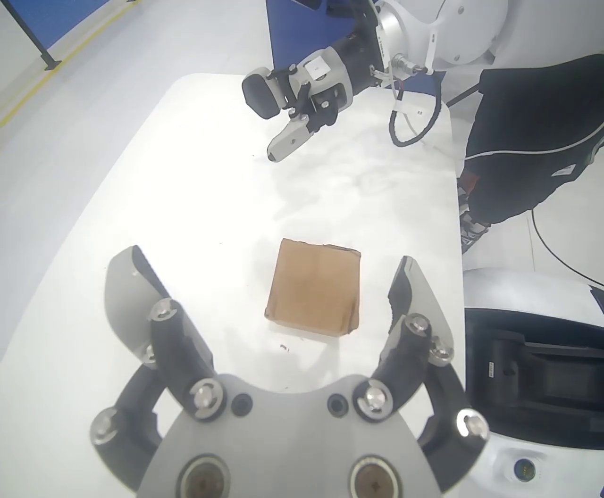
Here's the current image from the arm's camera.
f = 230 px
* **distance between the spot at pixel column 277, row 293 and the brown cardboard carton located at column 314, row 287 (inches):** 1.4
* **depth of the brown cardboard carton located at column 314, row 287 (inches):** 8.3
* **line length the spot at pixel column 205, row 75 to the spot at pixel column 240, row 9 (inches):** 102.8
* **distant one of the spot at pixel column 63, row 215, the spot at pixel column 205, row 75:** spot at pixel column 63, row 215
* **the spot at pixel column 277, row 293 distance from viewpoint (inches):** 8.3
